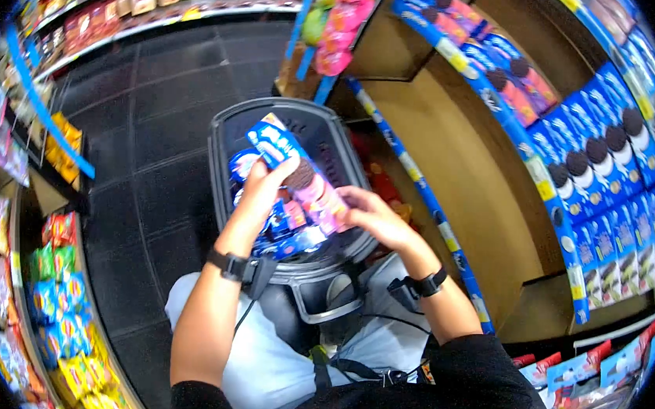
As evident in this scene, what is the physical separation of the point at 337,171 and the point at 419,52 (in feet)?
1.91

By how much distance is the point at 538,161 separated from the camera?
12.04 inches

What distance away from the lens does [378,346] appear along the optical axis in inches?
17.52

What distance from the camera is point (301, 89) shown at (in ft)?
2.97

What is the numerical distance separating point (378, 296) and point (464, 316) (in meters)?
0.20

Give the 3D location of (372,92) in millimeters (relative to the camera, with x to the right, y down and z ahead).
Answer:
(160, -395, 773)

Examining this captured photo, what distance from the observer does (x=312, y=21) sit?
1.943ft

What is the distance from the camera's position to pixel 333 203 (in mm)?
374

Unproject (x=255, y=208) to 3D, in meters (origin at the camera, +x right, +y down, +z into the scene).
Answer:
(-0.099, 0.005, 0.321)

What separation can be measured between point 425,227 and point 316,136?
63.2cm

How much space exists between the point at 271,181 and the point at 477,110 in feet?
2.26

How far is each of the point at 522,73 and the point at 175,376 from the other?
2.714ft

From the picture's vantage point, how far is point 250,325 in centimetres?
36.8

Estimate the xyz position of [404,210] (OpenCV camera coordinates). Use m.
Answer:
(0.256, 0.022, 0.775)

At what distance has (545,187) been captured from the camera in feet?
1.00

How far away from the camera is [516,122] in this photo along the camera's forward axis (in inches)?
12.72

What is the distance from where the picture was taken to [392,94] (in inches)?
29.55
